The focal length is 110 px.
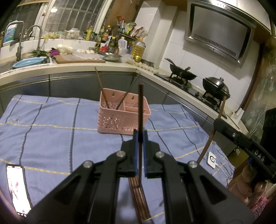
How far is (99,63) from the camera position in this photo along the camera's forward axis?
2.254 ft

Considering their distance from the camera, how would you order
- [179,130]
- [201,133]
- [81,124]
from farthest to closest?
[201,133] > [179,130] > [81,124]

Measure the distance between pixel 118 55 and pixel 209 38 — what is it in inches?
38.50

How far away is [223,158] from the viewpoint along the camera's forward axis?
0.411 meters

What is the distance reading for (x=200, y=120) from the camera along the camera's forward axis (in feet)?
2.325

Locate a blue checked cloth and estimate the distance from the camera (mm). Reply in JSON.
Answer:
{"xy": [52, 124], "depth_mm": 257}

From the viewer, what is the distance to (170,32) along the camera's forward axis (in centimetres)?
110.0

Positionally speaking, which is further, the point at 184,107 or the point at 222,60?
the point at 222,60

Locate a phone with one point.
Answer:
(17,188)

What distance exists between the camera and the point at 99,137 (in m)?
0.312

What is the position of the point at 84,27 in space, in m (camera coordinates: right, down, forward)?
(-0.657, -0.983, 0.862)

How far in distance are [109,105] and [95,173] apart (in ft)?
1.096

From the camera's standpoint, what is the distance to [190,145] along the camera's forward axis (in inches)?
17.10

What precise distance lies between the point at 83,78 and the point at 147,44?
0.979m

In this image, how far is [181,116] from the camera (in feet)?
2.130

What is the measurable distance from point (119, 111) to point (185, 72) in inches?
31.34

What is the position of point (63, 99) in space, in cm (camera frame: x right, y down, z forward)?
(-33.5, -4.3, 38.0)

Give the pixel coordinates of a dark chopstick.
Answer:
[141, 110]

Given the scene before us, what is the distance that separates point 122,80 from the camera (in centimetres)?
91.6

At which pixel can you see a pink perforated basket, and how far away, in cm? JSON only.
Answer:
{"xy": [120, 119], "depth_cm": 31.5}

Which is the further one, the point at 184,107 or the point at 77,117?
the point at 184,107
